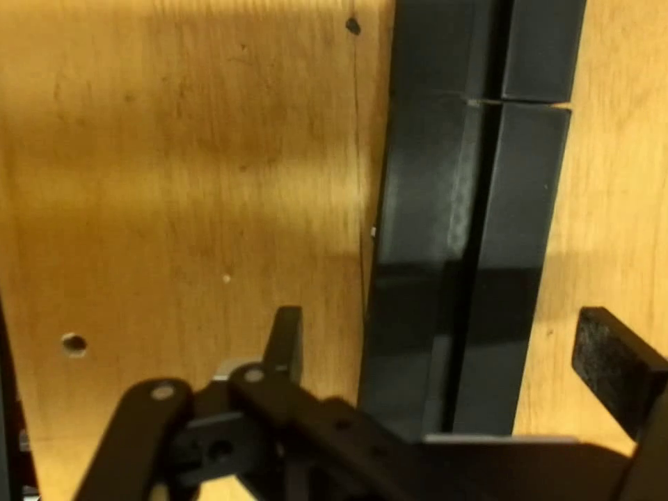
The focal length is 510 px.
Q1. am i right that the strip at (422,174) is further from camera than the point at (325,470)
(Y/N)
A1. Y.

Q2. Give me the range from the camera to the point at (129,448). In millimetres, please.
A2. 88 mm.

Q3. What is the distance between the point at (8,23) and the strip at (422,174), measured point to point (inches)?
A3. 6.1 in.

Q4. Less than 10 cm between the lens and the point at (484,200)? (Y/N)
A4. N.

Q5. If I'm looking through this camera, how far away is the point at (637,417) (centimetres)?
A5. 12.9 cm.

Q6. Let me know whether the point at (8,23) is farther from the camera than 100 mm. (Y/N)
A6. Y.

